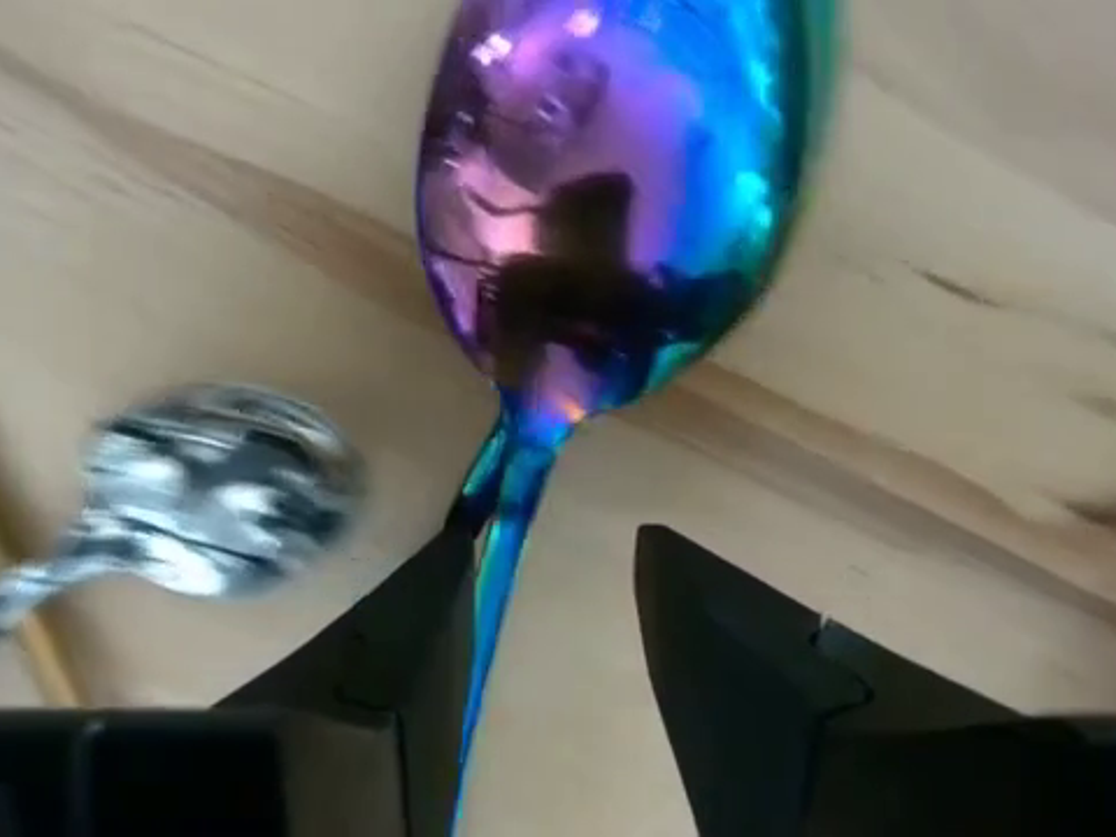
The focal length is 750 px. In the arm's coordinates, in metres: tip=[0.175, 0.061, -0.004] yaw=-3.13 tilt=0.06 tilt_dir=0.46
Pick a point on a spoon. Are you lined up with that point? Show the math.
Spoon: pixel (224, 468)
Spot straight below the gripper: (561, 506)
Gap right in the image ≈ -0.052 m
Gap up in the image ≈ 0.009 m
Image right, in the arm's axes = (cos(yaw), sin(yaw)) = (cos(-3.13), sin(-3.13)) = (-1.000, -0.012)
Image up, in the arm's axes = (-sin(yaw), cos(yaw)) = (0.012, -1.000)
Move = gap right × image right + gap up × image up = -0.052 × (-1.000, -0.012) + 0.009 × (0.012, -1.000) = (0.052, -0.008) m
Goal = tip + move = (0.175, 0.061) + (0.052, -0.008) = (0.227, 0.053) m
Length of the move = √(0.052² + (-0.008)²) = 0.053 m
Lined up (within 0.02 m)? 0.053 ≥ 0.02, so no
